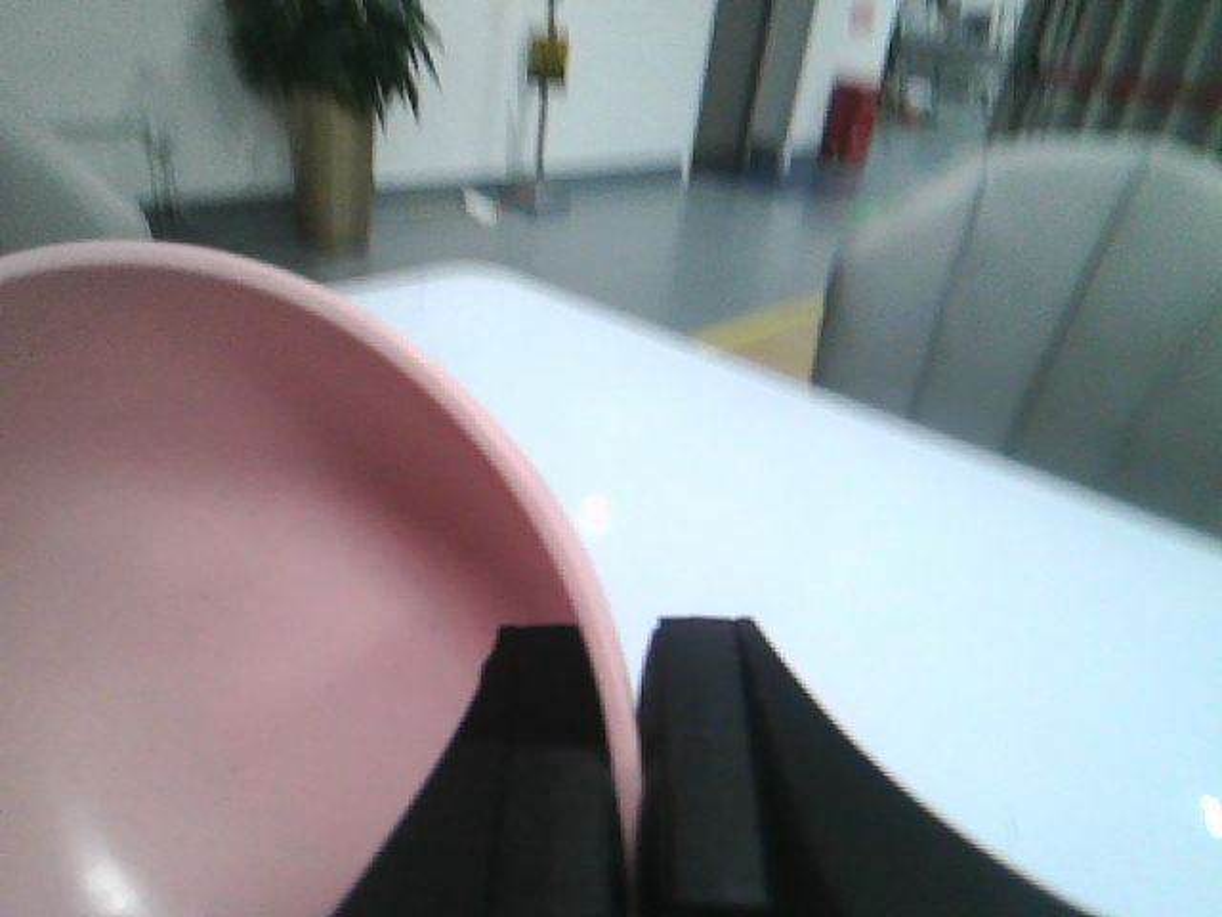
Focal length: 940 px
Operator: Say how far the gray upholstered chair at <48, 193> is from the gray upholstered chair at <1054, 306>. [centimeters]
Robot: 99.5
